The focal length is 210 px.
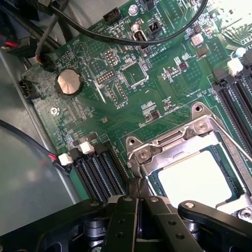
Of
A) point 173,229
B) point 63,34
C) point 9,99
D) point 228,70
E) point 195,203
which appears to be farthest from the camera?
point 63,34

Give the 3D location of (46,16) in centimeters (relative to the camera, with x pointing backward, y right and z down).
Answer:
(-18.9, -7.4, -10.2)

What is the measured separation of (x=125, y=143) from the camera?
16.5 centimetres

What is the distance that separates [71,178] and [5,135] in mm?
64

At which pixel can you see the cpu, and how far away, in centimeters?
[200, 178], 14.9 centimeters

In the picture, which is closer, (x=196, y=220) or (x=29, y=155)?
(x=196, y=220)

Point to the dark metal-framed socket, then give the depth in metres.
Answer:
(162,150), 0.154 metres

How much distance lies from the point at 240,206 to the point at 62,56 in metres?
0.177

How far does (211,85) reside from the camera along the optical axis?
0.491 feet

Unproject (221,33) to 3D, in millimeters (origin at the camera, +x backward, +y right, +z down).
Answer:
(-146, 67, -65)

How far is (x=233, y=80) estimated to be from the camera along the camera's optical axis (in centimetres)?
13.7

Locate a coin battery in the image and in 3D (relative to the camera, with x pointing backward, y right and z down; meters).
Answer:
(69, 83), at (-0.165, -0.046, -0.034)

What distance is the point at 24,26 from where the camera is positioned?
0.575ft

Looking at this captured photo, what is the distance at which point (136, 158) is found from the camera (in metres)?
0.160

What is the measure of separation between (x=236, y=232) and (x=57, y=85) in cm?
15.1

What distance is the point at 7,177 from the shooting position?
12.3 cm

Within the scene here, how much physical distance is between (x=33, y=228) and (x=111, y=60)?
12.7 cm

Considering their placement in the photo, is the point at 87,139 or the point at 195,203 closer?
the point at 195,203

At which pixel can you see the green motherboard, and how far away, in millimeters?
(126,105), 163 millimeters

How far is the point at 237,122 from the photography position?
0.145 m

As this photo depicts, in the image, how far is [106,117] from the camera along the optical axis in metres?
0.167
